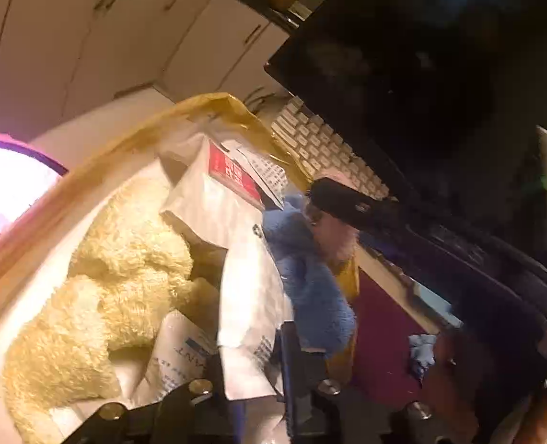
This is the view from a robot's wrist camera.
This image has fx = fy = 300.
Measured from the camera, the point at (366, 335) is 10.4 in away.
By my estimate, the cream plush toy seen at (109, 292) is 3.7 in from the camera.
Measured from the camera, the yellow bag seen at (85, 173) is 4.3 in away.
The real-world distance between the white paper packet seen at (244, 360) and the point at (366, 335) is approximately 8.2 in.
